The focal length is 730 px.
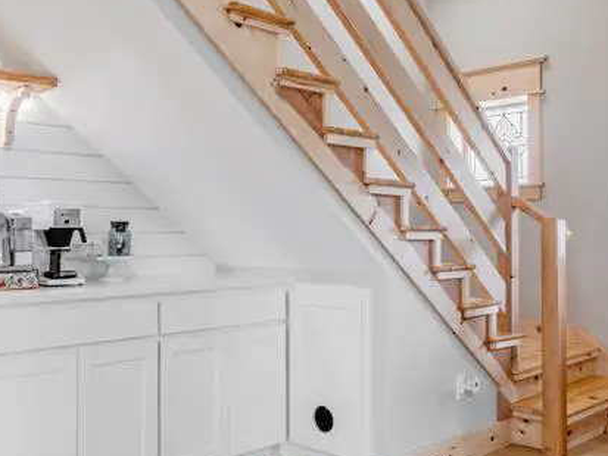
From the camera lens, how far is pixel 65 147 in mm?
3216

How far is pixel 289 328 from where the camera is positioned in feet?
11.0

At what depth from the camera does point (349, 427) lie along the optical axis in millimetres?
3162

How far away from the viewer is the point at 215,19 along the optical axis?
2.25 m

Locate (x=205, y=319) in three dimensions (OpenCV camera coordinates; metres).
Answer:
(-0.42, 0.38, 3.01)

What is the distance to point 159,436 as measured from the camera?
2845 mm

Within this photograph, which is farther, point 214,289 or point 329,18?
point 329,18

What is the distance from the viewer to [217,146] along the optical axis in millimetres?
2692

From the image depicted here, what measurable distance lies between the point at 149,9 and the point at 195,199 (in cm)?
116

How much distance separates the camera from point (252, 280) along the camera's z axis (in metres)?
3.25

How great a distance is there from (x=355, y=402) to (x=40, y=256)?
144cm

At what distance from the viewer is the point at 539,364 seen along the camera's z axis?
13.4 ft

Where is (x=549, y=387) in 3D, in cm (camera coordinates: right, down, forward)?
(115, 76, 357)

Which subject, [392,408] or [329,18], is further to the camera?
[329,18]

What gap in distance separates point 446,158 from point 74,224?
1.61 meters

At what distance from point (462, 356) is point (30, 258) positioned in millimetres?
2010

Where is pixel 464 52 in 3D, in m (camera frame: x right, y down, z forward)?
(1.10, -1.23, 5.25)

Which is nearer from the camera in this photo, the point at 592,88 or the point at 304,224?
the point at 304,224

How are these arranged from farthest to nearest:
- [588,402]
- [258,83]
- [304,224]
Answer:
[588,402], [304,224], [258,83]

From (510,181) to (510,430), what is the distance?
1.26 meters

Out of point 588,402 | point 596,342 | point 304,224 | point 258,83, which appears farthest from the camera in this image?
point 596,342

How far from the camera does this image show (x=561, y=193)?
4803mm

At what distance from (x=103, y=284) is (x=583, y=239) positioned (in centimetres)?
309
